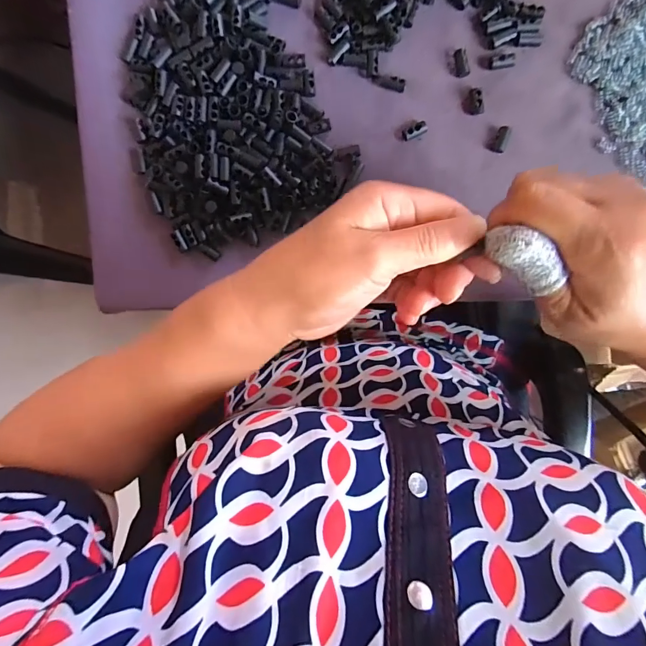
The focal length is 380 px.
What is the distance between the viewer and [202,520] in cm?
16.7

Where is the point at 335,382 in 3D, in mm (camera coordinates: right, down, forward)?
(10, 45, 289)

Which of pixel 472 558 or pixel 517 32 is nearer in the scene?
pixel 472 558

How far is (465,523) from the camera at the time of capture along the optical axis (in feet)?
0.595

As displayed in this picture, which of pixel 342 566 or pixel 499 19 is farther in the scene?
pixel 499 19

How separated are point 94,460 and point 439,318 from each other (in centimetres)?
31.1

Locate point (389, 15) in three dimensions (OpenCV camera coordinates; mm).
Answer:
(49, -228, 271)

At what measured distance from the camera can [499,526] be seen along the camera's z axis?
0.180 m

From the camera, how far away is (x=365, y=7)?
274 mm

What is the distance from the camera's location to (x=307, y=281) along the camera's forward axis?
17.3cm

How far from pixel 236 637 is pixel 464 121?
1.126 ft

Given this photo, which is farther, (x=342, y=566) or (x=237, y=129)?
(x=237, y=129)

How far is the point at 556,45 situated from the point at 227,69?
9.89 inches

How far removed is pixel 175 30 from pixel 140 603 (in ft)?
1.180

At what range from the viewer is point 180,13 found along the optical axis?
0.279 metres

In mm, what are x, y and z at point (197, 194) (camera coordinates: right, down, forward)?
(-99, -102, 293)

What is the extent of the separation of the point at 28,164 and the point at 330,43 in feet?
2.111

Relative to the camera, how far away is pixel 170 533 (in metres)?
0.167

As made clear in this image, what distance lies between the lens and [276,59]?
0.284 meters

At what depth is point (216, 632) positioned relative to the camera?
14.6 centimetres

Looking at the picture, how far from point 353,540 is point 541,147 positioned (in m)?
0.306
